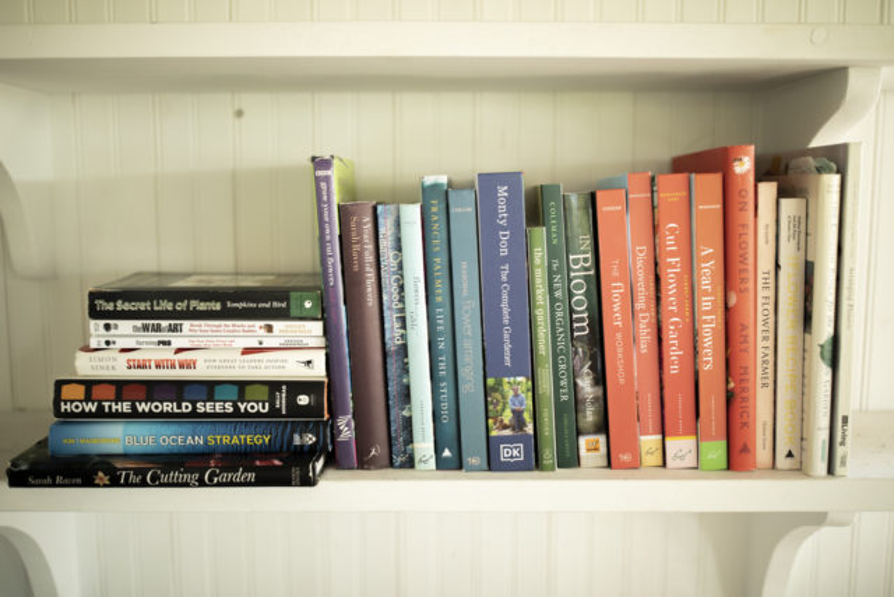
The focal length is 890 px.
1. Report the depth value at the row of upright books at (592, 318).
Roughly 77.2cm.
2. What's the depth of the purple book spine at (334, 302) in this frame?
Roughly 76.3cm.
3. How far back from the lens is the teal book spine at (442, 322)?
Roughly 76.4cm.
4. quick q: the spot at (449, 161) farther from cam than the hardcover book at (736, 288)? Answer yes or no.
Yes.
